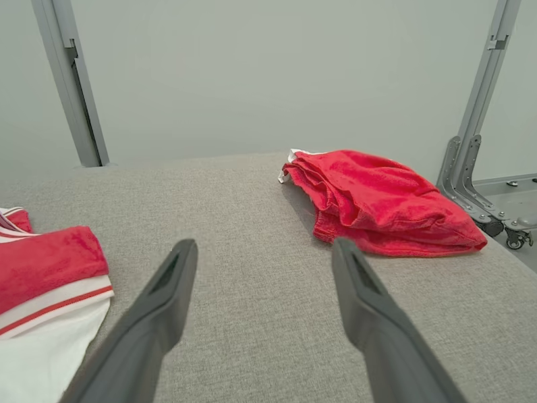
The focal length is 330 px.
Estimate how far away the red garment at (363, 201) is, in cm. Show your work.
Actual size ≈ 16.9 cm
Opposite edges: (297, 185), (480, 231)
Size in the image = √((480 − 297)² + (231 − 185)²) = 189 px
Distance = focal length × actual size ÷ size in the image = 330 × 16.9 ÷ 189 = 29.5 cm
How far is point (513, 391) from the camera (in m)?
0.195
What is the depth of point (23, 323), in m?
0.203
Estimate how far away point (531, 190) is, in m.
1.182
